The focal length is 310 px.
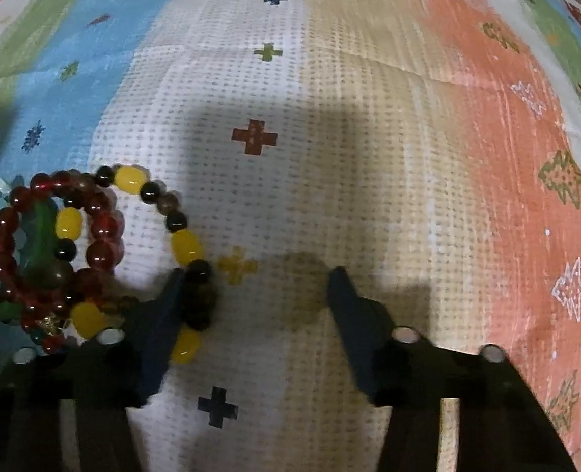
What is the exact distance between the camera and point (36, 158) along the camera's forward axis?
0.13 meters

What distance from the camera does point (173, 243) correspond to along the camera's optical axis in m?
0.12

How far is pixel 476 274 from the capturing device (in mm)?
124

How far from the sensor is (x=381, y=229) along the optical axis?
0.418 ft

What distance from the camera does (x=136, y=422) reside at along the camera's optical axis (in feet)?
0.33

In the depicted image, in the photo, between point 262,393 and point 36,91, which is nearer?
point 262,393

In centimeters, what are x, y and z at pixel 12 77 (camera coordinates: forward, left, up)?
(15.2, 22.3, 12.1)

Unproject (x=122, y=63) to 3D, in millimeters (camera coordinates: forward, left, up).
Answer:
(151, 102, 104)

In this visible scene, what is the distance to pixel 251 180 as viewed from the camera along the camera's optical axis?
0.426 ft

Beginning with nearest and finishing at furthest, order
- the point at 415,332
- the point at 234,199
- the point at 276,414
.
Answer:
the point at 415,332 < the point at 276,414 < the point at 234,199

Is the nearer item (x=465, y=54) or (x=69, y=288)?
(x=69, y=288)

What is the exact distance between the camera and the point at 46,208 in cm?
11.7

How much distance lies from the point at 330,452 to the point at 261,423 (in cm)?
2.9

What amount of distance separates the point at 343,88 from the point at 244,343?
12.8 centimetres

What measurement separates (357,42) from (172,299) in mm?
170

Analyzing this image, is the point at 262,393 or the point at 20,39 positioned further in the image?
the point at 20,39

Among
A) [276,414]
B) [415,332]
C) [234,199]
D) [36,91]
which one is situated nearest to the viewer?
[415,332]

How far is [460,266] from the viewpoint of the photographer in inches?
4.91

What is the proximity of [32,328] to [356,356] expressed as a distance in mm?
140

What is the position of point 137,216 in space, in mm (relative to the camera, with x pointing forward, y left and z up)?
(124, 66, 7)

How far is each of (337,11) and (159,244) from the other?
18.5 centimetres

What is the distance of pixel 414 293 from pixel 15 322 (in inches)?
7.34

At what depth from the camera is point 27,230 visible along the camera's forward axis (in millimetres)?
110
